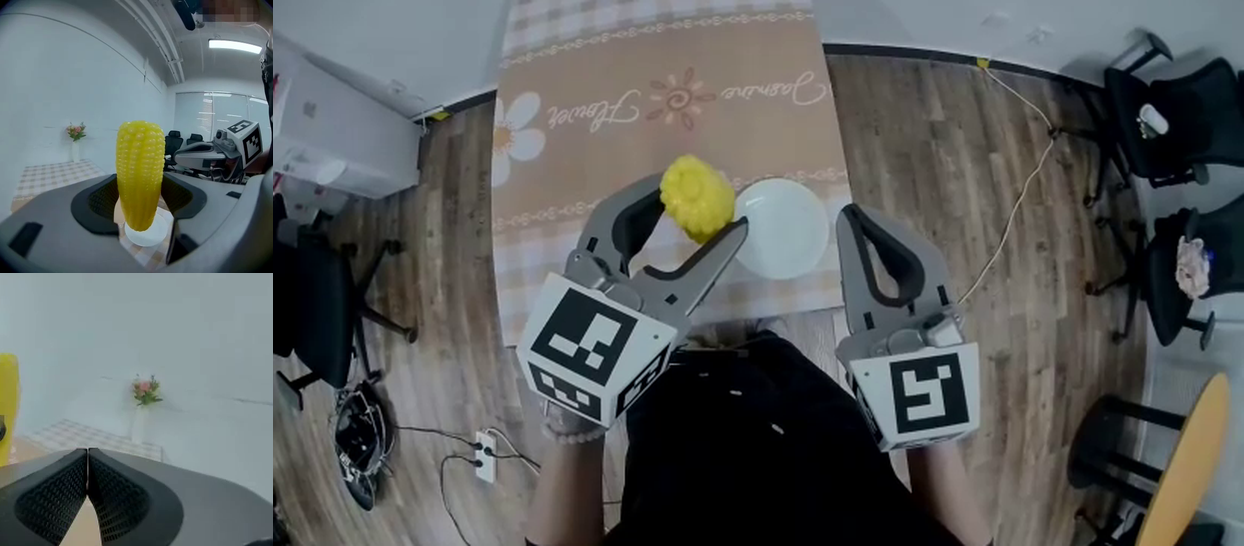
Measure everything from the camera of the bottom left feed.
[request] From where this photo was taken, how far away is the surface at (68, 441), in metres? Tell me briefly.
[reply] In camera coordinates, the surface at (68, 441) has a depth of 0.755 m.
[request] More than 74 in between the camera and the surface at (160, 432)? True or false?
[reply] false
